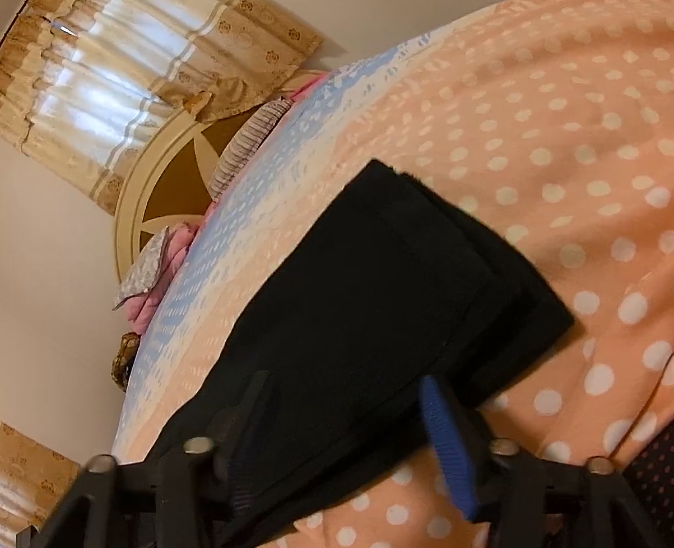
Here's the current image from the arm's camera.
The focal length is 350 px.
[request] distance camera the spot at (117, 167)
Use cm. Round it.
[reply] Roughly 165 cm
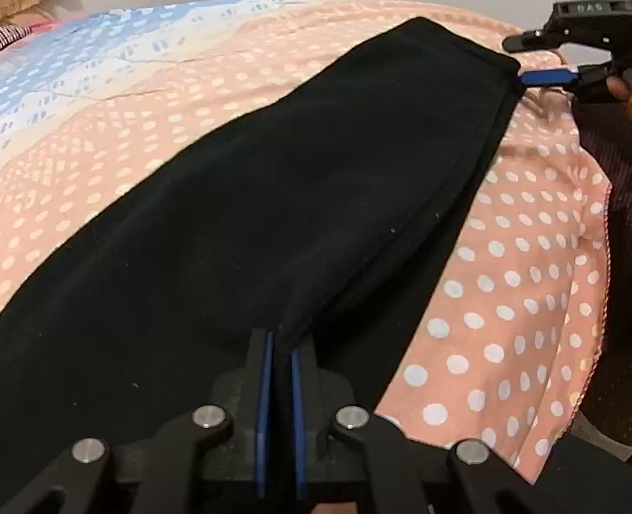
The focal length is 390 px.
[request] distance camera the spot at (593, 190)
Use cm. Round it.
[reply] Roughly 24 cm
